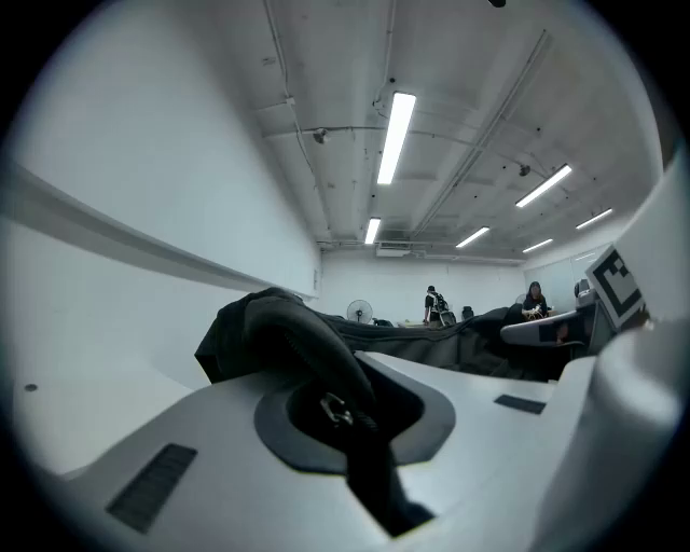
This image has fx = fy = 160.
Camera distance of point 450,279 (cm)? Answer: 468.8 centimetres
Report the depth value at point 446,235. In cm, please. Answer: 447.8 centimetres
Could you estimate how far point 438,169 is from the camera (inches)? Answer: 89.4 inches
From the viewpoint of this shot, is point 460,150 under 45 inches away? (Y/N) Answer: N
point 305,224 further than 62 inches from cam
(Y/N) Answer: Y
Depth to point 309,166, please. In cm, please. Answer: 190.9 centimetres
